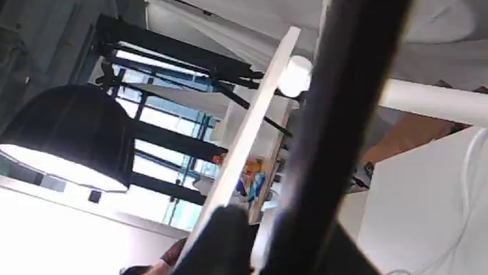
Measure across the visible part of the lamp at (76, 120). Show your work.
Physical size ≈ 54.5 cm
Edge pixels: (58, 178), (87, 85)
Size in pixels = √((87 - 58)² + (178 - 85)²) = 97 px
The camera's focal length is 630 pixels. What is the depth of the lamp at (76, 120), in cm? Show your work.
Distance = focal length · physical size / size in pixels = 630 · 54.5 / 97 = 354.0 cm
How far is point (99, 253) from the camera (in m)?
3.91
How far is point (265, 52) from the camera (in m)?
2.89
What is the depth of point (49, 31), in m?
5.88
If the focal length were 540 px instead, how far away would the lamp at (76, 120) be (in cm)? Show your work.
Distance = focal length · physical size / size in pixels = 540 · 54.5 / 97 = 303.4 cm
